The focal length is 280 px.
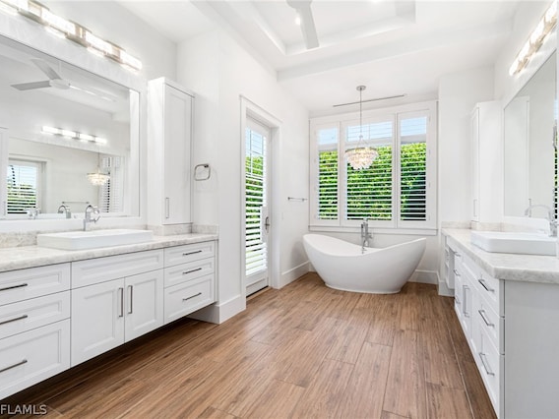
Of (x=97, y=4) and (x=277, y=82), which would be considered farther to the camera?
(x=277, y=82)

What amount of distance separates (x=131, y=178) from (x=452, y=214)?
12.1 ft

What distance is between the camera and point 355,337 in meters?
2.38

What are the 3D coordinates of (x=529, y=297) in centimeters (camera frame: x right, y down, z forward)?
(117, 41, 124)

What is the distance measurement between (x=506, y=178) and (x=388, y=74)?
1.86m

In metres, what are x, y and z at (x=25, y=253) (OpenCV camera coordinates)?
(-1.45, 0.25, 1.67)

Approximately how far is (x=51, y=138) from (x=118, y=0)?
135cm

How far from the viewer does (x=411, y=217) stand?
4.22 metres

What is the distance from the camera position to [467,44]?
9.40ft

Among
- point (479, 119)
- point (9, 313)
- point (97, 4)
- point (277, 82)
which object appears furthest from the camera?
point (277, 82)

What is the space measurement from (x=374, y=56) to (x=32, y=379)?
13.0ft

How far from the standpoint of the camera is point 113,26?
2.50 metres

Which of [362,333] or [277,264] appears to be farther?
[277,264]

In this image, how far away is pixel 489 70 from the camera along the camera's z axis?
10.8 feet

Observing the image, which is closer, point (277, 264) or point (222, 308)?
point (222, 308)

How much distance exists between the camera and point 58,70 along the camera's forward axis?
7.05 feet

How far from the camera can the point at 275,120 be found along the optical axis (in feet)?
12.4

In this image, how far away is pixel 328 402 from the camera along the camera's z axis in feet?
5.19

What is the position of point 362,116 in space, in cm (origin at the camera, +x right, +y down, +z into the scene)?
(140, -156, 460)

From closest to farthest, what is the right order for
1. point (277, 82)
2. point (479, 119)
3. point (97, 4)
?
1. point (97, 4)
2. point (479, 119)
3. point (277, 82)

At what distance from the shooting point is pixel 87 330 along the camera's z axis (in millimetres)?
1740

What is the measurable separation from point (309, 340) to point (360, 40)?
3.17 meters

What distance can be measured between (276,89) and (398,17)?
165 cm
